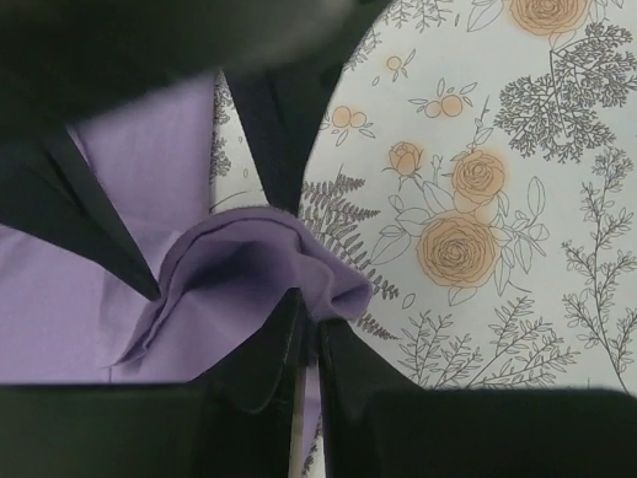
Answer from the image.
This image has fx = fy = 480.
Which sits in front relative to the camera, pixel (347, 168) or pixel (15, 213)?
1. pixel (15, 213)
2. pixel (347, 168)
1. pixel (15, 213)
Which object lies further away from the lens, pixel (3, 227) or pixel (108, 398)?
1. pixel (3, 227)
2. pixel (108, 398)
1. pixel (3, 227)
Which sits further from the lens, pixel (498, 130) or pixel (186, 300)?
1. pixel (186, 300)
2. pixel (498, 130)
2. pixel (498, 130)
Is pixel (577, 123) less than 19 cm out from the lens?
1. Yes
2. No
2. No
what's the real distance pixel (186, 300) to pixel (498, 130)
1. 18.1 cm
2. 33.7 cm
1. 18.1 cm
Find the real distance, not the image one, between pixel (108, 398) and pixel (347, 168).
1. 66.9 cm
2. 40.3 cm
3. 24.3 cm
3. 24.3 cm
